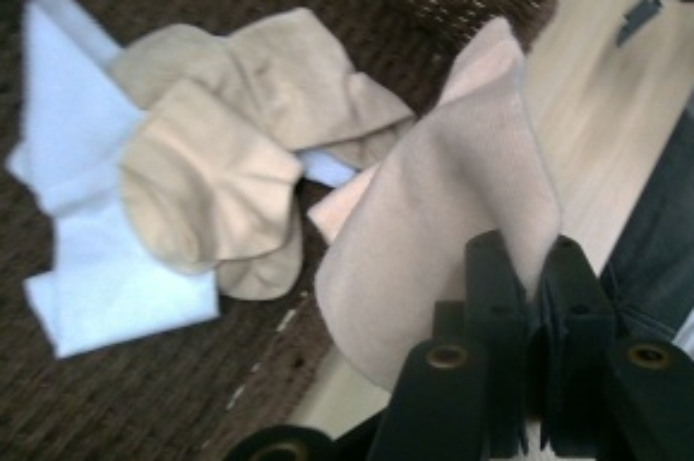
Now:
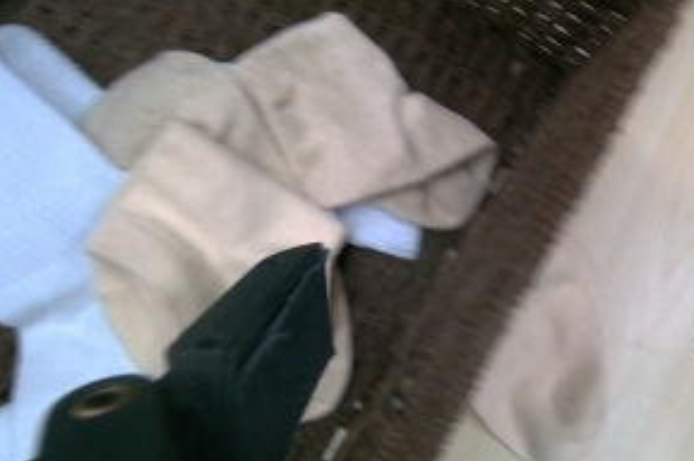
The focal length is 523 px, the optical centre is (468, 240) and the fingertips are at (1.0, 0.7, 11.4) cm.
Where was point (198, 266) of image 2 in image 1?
[198, 182]
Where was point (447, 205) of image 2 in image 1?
[378, 156]
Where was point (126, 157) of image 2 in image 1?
[145, 100]
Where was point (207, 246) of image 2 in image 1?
[205, 169]
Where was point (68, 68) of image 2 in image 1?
[95, 27]
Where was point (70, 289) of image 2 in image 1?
[98, 192]
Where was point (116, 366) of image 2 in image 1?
[130, 250]
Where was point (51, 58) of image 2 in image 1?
[83, 19]
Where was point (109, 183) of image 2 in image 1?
[132, 118]
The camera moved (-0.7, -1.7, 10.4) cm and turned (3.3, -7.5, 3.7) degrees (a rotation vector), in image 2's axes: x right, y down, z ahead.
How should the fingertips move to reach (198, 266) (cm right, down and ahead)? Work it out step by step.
Same point in image 1: (198, 182)
Lens distortion: small
With the camera's turn undone = (198, 182) rotated by (-3.3, 7.5, -3.7) degrees = (278, 229)
Disparity in x = 278 - 198 = 80 px
Pixels from centre = 278 - 468 = -190 px
Depth = (focal length · move right - pixels from centre · move ahead) / disparity = (523 · (-0.7) - (-190) · 10.4) / 80 = (-366.1 - (-1976)) / 80 = 1609.9 / 80 = 20.1 cm
Right of the camera = (x - centre x) · depth / focal length = (198 - 468) · 20.1 / 523 = -10.4 cm
Down from the camera = (y - centre y) · depth / focal length = (266 - 240) · 20.1 / 523 = 1.0 cm
From the fingertips = (right, down, depth) - fingertips = (-10.4, 1.0, 20.1) - (1.0, 0.7, 11.4) = (-11.4, 0.3, 8.7) cm
Between the fingers? no
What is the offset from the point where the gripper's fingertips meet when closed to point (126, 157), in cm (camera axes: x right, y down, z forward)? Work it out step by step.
Same point in image 1: (145, 100)
Lens distortion: small
With the camera's turn undone = (145, 100) rotated by (-3.3, 7.5, -3.7) degrees = (230, 157)
Disparity in x = 230 - 126 = 104 px
Pixels from centre = 230 - 468 = -238 px
Depth = (focal length · move right - pixels from centre · move ahead) / disparity = (523 · (-0.7) - (-238) · 10.4) / 104 = (-366.1 - (-2475.2)) / 104 = 2109.1 / 104 = 20.3 cm
Right of the camera = (x - centre x) · depth / focal length = (126 - 468) · 20.3 / 523 = -13.3 cm
Down from the camera = (y - centre y) · depth / focal length = (157 - 240) · 20.3 / 523 = -3.2 cm
From the fingertips = (right, down, depth) - fingertips = (-13.3, -3.2, 20.3) - (1.0, 0.7, 11.4) = (-14.3, -3.9, 8.9) cm
Between the fingers? no
